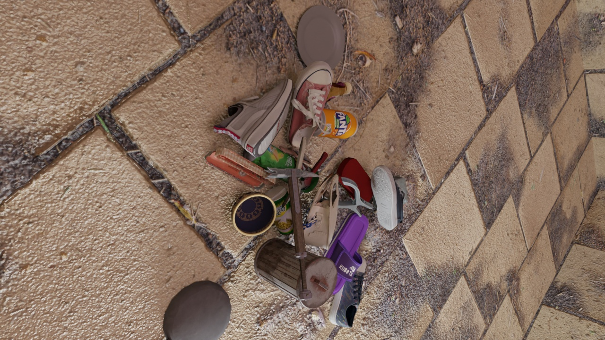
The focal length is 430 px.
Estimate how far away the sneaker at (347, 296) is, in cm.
139.6
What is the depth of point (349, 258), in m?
1.297
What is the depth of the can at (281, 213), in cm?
115.8
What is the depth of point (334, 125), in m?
1.180
